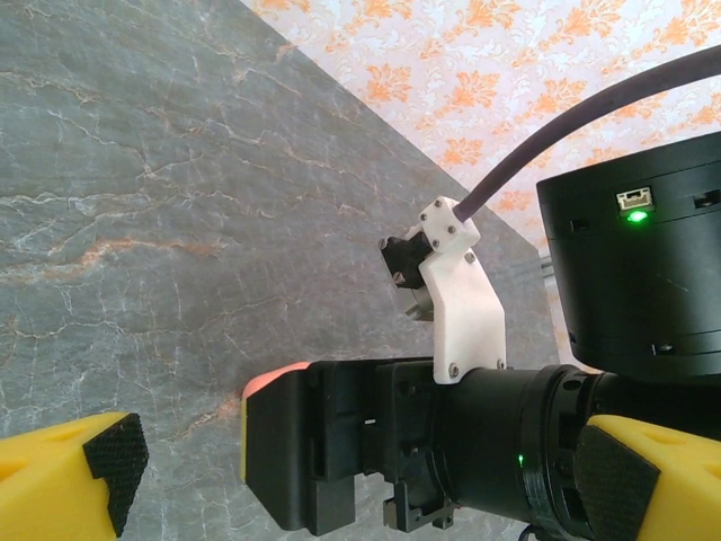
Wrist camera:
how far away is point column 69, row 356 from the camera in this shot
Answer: ~21.0 centimetres
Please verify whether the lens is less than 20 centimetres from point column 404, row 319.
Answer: nope
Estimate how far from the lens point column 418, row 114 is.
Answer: ~50.6 centimetres
